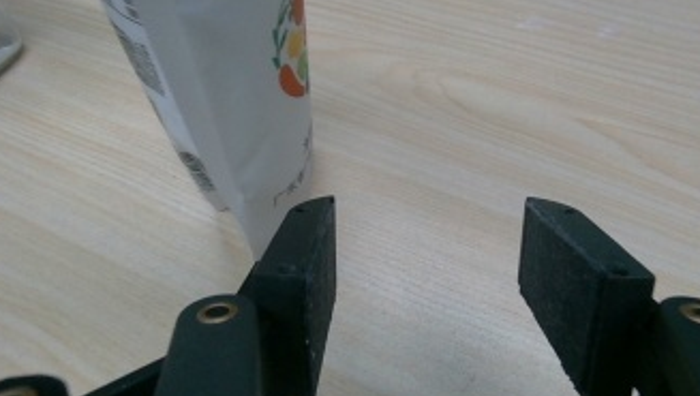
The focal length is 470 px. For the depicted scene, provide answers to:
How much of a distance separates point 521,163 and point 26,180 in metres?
0.20

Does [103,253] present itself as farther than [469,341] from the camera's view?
Yes

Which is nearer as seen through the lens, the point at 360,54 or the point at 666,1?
the point at 360,54

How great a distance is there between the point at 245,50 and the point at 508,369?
0.12m

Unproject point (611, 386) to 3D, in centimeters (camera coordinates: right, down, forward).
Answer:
(4.2, 3.1, 7.1)

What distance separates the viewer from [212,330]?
0.213 feet

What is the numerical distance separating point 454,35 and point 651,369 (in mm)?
220

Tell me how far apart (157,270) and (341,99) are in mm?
110

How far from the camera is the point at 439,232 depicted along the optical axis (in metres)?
0.17

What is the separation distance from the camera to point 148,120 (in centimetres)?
21.7

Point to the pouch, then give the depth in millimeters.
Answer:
(223,65), 111 millimeters

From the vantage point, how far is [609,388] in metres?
0.07

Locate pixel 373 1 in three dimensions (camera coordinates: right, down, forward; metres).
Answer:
(0.015, -0.119, 0.281)

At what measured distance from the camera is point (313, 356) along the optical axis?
0.247 ft

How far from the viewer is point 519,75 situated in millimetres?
227

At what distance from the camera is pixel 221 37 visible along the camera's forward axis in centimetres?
10.6

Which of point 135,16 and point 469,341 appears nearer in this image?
point 135,16

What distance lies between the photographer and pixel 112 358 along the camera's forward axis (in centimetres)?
14.8
